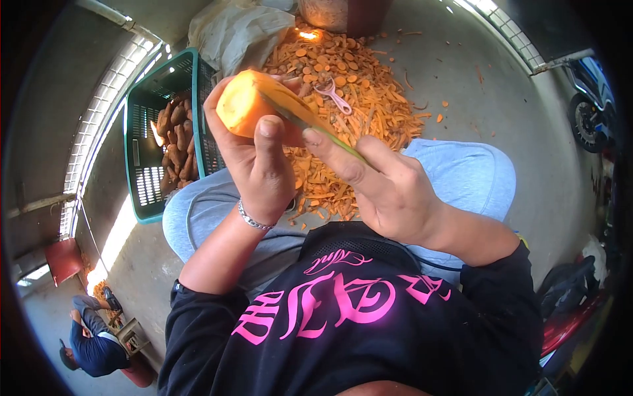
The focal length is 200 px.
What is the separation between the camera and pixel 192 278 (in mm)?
230

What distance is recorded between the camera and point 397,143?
61.9 cm

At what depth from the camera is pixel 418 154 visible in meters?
0.515

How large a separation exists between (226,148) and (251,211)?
0.224 ft

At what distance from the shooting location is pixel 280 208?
0.188 m

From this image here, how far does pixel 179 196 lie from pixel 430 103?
0.885 meters

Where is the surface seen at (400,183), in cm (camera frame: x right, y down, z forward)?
(6.6, -1.2, 15.1)

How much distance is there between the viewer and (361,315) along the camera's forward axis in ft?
0.591

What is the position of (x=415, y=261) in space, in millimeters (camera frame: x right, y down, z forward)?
(170, 109, 312)

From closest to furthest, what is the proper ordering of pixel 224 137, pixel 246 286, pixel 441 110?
pixel 224 137
pixel 246 286
pixel 441 110

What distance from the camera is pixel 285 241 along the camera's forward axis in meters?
0.390

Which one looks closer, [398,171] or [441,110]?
[398,171]

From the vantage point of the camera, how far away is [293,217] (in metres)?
0.746

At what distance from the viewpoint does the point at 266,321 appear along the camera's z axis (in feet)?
0.627

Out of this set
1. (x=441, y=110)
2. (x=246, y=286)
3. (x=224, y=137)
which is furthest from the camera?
(x=441, y=110)

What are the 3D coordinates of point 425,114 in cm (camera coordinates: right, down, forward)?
(42.8, -33.6, 67.5)

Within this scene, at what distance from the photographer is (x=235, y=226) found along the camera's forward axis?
0.207 m

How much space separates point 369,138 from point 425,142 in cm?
50.6

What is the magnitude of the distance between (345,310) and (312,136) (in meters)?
0.163

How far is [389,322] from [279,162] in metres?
0.178

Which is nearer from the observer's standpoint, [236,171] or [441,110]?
[236,171]

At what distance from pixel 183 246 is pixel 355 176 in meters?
0.308
